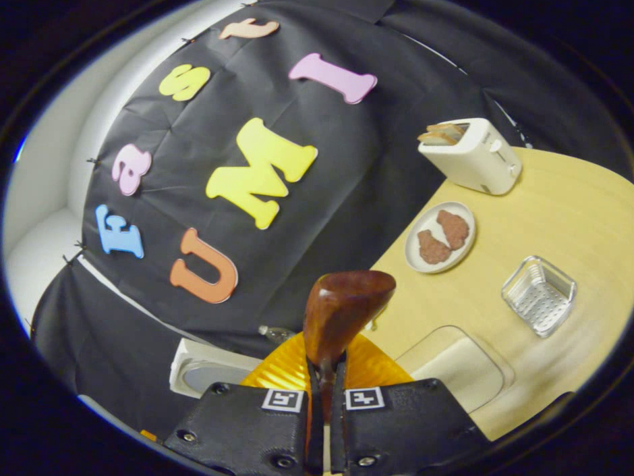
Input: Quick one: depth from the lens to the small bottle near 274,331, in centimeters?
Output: 60.3 cm.
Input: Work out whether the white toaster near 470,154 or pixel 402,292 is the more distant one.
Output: That's pixel 402,292.
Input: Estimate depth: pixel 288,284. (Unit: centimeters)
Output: That's 84.1 cm.
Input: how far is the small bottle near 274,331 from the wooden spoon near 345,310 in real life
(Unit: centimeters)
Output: Around 62.4 cm.
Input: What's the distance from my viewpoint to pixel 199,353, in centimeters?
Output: Roughly 28.9 cm from the viewpoint.
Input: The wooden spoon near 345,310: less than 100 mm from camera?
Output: yes
